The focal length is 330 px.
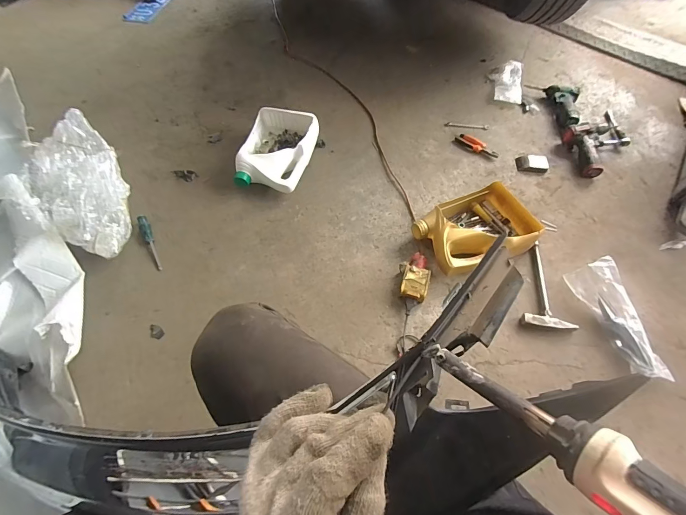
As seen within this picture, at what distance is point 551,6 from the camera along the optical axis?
4.062 ft

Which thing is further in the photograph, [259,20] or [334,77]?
[259,20]

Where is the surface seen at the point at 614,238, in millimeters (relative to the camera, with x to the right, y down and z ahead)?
(776, -54, 956)

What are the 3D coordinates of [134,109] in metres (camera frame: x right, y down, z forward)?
(-0.807, -0.573, 1.291)

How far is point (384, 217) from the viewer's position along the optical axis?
101.4 cm

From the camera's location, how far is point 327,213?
1.02 meters

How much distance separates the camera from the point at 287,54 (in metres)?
1.48

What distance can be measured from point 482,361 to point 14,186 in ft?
4.53

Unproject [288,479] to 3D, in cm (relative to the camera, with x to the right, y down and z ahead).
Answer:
(-3.1, 12.7, 19.2)

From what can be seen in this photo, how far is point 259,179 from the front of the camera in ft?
3.35

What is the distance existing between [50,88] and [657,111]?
7.876 ft

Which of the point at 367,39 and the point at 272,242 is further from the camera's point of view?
the point at 367,39

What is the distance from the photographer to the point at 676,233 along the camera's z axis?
0.95 meters

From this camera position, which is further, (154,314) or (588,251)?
(588,251)

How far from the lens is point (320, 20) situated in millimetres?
1617

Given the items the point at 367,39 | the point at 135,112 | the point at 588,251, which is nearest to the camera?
the point at 588,251

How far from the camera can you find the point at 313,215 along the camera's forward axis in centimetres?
101.1

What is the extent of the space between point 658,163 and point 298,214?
1222 mm

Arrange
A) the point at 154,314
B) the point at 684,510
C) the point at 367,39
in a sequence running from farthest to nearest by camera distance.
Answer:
the point at 367,39 → the point at 154,314 → the point at 684,510

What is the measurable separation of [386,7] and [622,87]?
1106 millimetres

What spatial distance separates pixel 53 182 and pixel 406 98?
1209mm

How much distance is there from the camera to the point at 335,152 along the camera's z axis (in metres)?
1.15

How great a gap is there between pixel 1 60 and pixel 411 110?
5.877 feet
